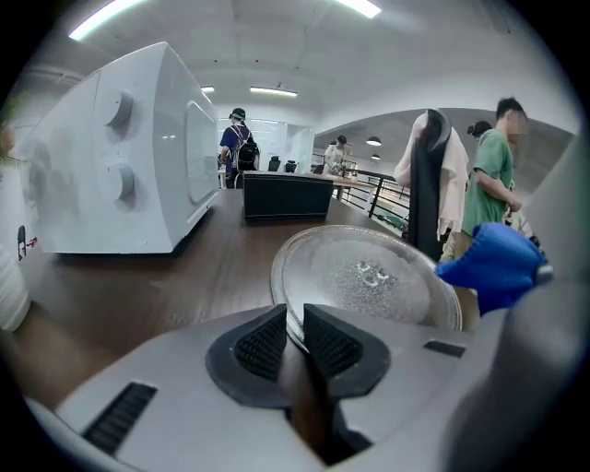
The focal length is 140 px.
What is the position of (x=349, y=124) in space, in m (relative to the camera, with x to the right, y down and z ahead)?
(1.491, -3.007, 3.029)

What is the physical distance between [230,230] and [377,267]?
25.1 cm

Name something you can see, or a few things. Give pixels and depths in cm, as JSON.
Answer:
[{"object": "plate", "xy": [368, 277], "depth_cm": 15.8}]

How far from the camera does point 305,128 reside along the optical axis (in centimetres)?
419.3

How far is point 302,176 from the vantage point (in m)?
0.291

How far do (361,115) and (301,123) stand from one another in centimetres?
229.4

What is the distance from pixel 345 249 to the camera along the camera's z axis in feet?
0.674

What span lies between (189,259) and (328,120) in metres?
5.147

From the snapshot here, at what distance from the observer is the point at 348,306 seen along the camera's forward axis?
0.428ft

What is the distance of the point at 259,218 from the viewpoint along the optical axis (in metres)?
0.298

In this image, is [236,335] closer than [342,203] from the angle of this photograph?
Yes

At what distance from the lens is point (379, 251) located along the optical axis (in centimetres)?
20.9

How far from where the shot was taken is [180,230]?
15.6 centimetres

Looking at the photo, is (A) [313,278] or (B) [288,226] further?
(B) [288,226]

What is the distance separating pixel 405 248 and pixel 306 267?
0.626ft

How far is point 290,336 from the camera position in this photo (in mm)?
113

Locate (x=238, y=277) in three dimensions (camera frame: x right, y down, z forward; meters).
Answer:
(-0.065, 0.048, 0.152)

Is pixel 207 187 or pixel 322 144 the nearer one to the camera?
pixel 207 187
